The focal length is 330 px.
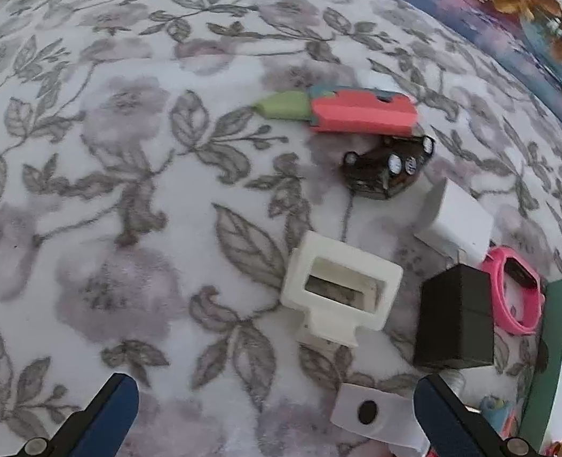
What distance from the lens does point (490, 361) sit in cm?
12.7

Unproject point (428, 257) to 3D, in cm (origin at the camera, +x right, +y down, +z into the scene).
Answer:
(9.0, 1.5, 18.7)

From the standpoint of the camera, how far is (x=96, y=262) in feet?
0.505

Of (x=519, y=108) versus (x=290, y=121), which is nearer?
(x=290, y=121)

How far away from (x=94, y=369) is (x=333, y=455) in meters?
0.131

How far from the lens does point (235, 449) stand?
0.427 feet

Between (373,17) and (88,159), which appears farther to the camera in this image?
(373,17)

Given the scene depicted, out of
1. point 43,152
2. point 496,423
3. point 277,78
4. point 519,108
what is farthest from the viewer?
point 519,108

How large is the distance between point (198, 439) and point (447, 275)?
0.152 meters

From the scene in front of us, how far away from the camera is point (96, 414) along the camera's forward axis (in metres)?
0.070

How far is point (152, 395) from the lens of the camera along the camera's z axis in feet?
0.440

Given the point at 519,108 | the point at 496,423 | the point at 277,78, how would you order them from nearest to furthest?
1. the point at 496,423
2. the point at 277,78
3. the point at 519,108

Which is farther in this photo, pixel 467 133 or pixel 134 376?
pixel 467 133

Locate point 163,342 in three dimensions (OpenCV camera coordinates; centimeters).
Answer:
(-5.8, 5.4, 14.5)

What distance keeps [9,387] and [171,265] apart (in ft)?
0.396

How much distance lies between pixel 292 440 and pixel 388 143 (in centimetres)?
18.5

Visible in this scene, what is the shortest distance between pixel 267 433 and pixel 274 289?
7.3 cm

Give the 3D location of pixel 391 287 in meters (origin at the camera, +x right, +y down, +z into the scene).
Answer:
(0.052, 0.026, 0.146)

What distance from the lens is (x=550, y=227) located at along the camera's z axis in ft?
0.731

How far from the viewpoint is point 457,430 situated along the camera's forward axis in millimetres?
69

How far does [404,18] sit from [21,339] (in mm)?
446

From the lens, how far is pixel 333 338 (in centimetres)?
13.4

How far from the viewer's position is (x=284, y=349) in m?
0.153
